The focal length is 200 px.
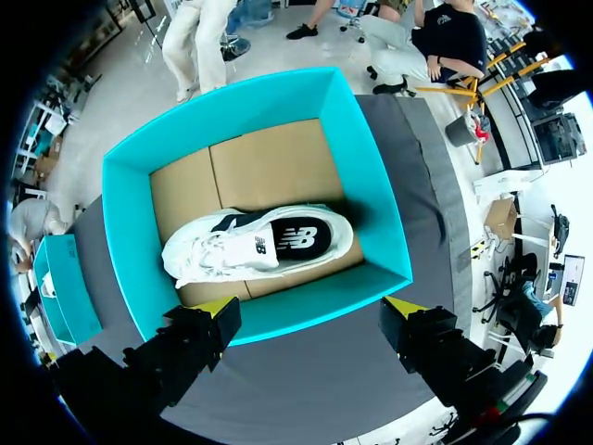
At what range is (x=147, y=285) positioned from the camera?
212mm

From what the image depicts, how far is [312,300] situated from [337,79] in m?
0.295

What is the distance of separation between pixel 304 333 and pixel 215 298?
0.579 ft

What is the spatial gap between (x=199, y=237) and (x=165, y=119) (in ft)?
0.556

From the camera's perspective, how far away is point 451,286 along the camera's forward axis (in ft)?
1.257

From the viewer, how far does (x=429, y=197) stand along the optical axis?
36.5 centimetres

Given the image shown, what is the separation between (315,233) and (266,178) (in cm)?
12.6

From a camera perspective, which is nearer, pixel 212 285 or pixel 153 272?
pixel 153 272

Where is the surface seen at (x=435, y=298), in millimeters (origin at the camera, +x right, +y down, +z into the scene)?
(295, 169, 374)

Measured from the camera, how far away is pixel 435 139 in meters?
0.374

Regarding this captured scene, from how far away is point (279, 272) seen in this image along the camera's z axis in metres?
0.226

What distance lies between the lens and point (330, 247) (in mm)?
250

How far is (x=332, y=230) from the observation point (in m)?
0.246

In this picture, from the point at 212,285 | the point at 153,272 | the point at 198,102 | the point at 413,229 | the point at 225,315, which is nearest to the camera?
the point at 225,315

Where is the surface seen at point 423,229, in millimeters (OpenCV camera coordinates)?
(239, 3, 364)

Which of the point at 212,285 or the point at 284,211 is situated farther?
the point at 212,285

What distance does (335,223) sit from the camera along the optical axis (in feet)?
0.761

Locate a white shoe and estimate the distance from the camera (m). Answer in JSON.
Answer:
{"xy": [269, 244], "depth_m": 0.218}
